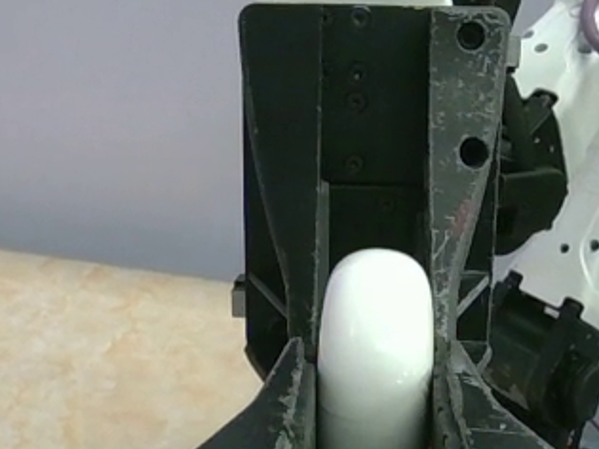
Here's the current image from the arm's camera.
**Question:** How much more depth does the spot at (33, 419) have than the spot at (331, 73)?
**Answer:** 342 mm

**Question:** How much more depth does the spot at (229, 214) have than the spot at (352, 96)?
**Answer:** 603 mm

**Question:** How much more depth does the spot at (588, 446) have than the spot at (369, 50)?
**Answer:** 376 mm

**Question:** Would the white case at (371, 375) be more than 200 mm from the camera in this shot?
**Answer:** No

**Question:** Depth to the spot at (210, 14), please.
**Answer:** 743 mm

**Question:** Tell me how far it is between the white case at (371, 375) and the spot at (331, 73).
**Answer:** 113 mm

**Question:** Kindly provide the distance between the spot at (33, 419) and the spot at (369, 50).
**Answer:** 447 mm

